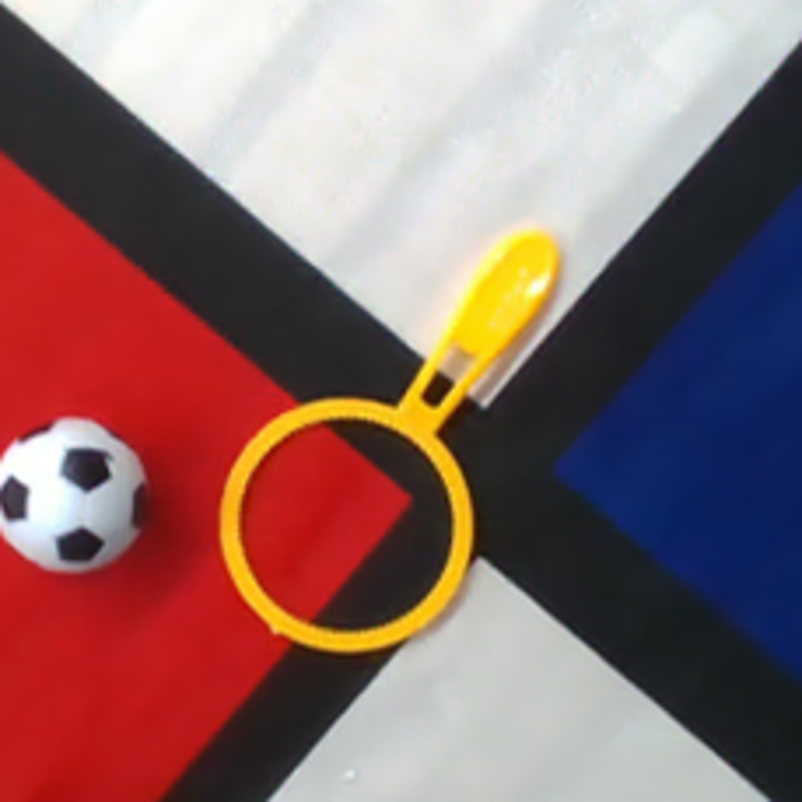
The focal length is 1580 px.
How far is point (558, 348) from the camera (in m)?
0.367
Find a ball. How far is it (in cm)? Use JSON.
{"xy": [71, 474], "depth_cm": 35.1}
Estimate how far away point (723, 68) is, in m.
0.358
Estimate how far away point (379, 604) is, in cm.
37.7
